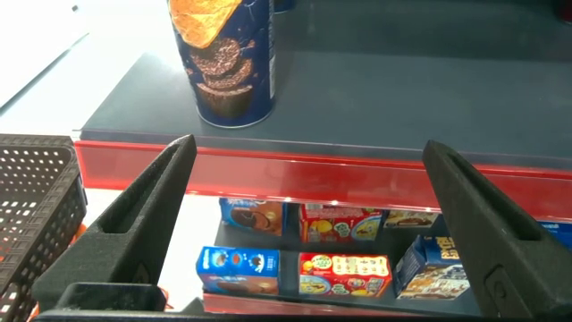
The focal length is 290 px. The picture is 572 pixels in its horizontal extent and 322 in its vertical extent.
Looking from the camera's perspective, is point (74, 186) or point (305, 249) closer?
point (74, 186)

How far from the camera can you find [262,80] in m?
0.21

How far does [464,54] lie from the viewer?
29.3cm

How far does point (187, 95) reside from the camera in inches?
9.91

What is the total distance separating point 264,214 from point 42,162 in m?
0.35

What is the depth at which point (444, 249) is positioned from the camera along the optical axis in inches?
16.26

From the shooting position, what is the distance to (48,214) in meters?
0.24

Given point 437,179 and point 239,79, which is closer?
point 437,179

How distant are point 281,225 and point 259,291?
0.414 feet

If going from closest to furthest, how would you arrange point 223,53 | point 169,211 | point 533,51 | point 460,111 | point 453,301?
1. point 169,211
2. point 223,53
3. point 460,111
4. point 533,51
5. point 453,301

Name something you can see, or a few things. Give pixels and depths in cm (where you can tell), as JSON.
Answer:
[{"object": "black mesh basket", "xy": [32, 206]}, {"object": "blue can", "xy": [227, 58], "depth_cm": 18.4}]

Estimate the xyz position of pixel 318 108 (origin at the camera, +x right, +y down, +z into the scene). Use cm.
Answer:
(2.7, -4.5, 23.7)

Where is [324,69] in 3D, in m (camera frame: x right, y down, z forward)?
(0.037, -0.089, 0.274)

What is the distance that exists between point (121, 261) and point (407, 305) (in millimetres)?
550

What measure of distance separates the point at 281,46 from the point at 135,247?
0.881 feet

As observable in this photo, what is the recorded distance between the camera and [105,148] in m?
0.22

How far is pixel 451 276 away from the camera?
17.15 inches

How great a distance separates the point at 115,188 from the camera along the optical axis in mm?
233
